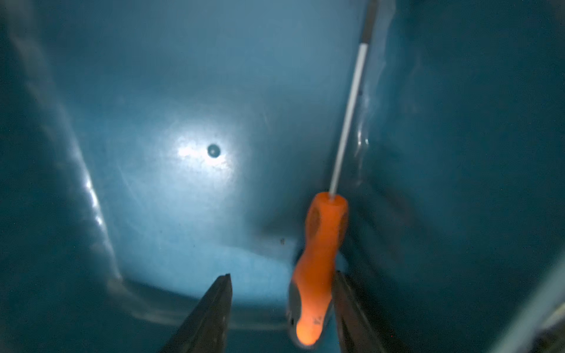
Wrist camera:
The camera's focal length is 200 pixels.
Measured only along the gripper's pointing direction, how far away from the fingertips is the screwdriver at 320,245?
6 millimetres
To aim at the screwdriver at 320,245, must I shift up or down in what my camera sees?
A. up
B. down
A. up
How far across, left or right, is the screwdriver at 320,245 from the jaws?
19 millimetres to the right
